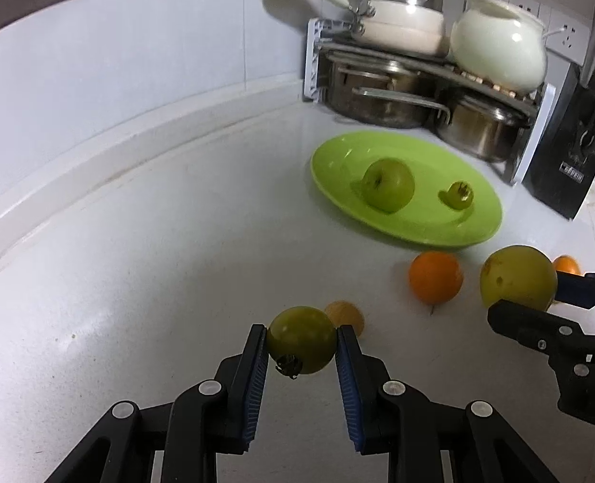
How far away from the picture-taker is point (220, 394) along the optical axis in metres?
0.069

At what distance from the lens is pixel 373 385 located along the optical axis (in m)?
0.076

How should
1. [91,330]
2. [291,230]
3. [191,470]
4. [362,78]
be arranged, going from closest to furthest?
1. [191,470]
2. [91,330]
3. [291,230]
4. [362,78]

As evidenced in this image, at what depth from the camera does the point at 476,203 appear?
0.284 meters

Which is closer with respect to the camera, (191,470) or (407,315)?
(191,470)

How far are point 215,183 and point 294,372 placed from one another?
249 mm

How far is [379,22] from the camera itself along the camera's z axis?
1.152ft

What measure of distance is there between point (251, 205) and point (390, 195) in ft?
0.422

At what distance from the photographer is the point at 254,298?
0.203m

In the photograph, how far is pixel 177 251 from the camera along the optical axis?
23.3cm

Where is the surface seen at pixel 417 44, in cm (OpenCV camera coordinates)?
(18.0, -30.4, 35.0)

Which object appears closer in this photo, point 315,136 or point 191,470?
point 191,470

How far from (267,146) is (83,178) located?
0.241 m

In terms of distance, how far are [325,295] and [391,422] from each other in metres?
0.145

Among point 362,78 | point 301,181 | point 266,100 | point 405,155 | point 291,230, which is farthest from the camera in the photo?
point 266,100

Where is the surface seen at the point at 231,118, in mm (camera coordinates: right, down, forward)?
(-102, -192, 423)

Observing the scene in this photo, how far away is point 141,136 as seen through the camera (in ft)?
1.063

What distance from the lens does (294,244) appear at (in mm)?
243

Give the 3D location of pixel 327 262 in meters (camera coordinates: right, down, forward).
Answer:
(0.023, 0.016, 0.230)

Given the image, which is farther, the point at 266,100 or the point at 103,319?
the point at 266,100

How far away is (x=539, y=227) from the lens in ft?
0.931

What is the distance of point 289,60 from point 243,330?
47.1 cm

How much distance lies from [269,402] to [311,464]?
44 mm
